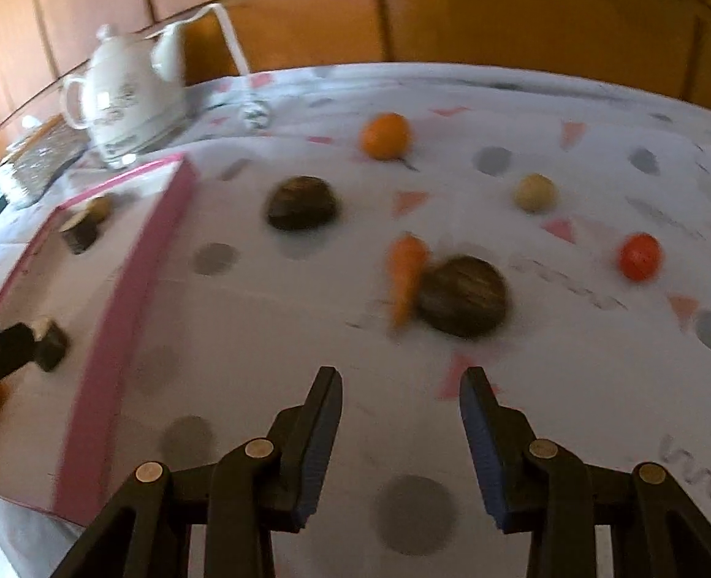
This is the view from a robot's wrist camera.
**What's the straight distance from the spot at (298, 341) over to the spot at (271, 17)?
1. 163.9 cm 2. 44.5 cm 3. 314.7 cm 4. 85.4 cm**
2.

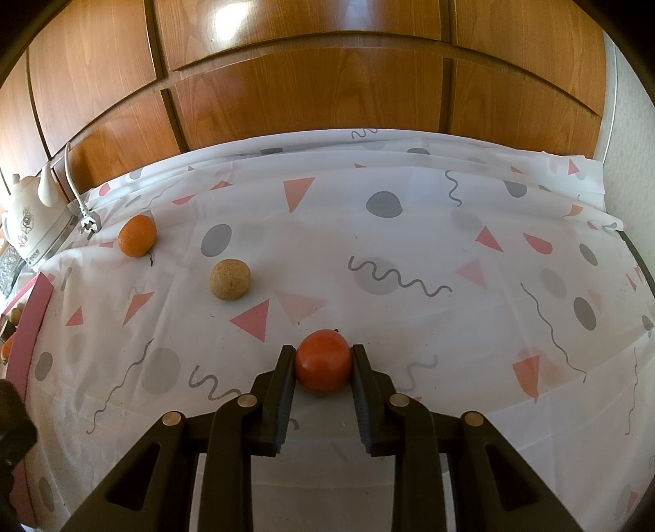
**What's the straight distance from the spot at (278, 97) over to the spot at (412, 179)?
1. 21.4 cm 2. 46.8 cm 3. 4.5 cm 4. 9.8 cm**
1.

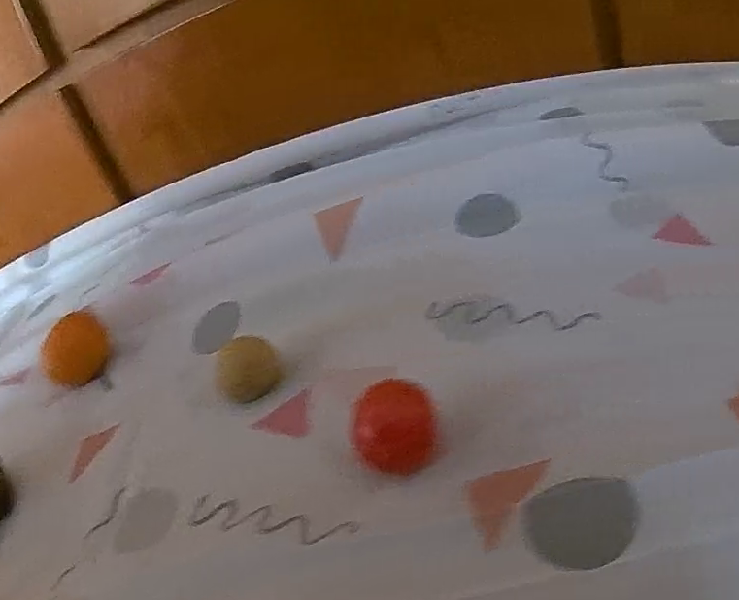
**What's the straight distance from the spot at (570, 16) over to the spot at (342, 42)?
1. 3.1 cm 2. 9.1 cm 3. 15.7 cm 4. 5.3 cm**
3.

